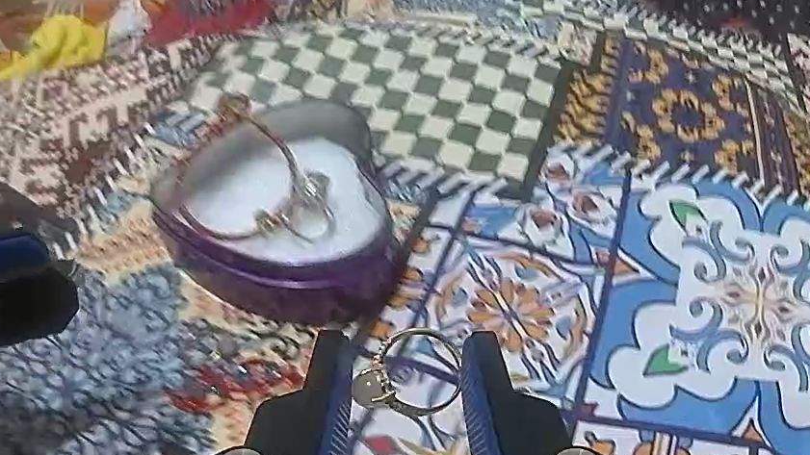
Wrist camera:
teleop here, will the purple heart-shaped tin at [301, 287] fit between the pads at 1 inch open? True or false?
false
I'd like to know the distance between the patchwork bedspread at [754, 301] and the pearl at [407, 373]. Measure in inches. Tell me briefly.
Roughly 5.7 inches.
